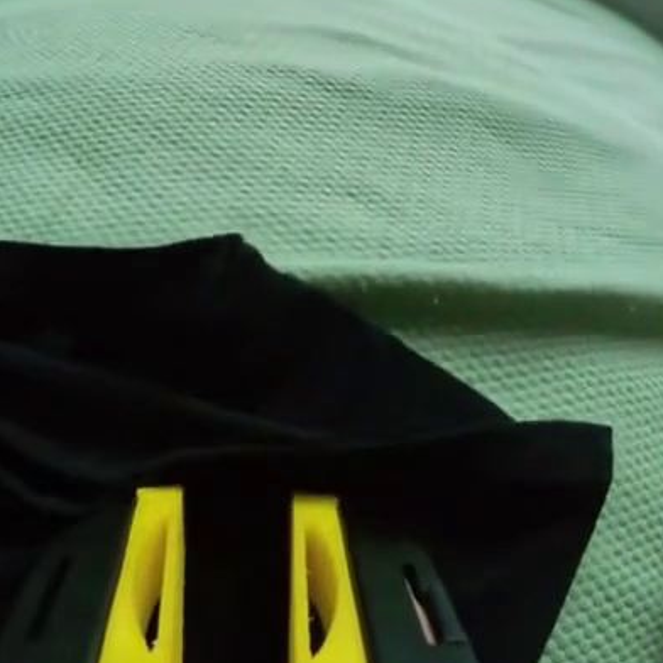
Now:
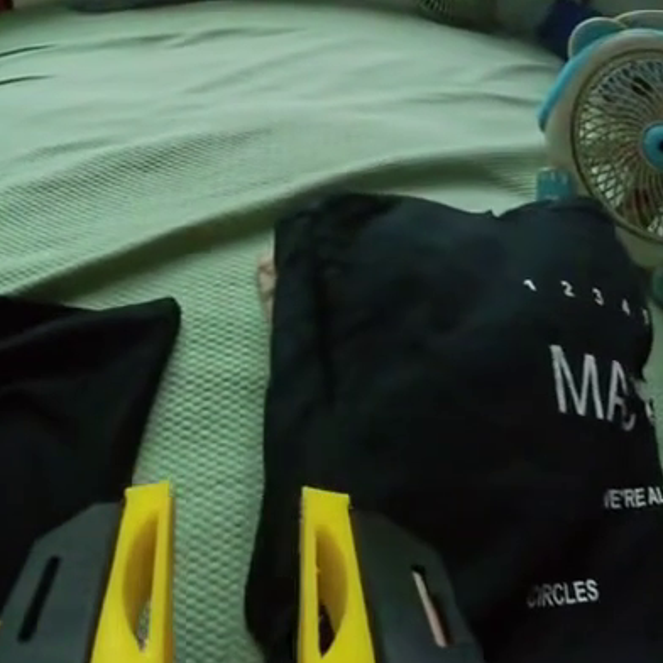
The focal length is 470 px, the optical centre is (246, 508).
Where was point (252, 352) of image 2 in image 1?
[662, 565]
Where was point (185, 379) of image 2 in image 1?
[584, 585]
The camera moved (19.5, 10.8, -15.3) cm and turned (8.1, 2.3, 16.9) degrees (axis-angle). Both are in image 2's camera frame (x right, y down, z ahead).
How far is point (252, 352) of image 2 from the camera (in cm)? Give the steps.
In image 1: (662, 565)
Lens distortion: too large to triangulate
Estimated depth ~ 33.6 cm
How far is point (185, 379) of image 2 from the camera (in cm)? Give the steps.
In image 1: (584, 585)
Lens distortion: too large to triangulate
Estimated depth ~ 33.3 cm
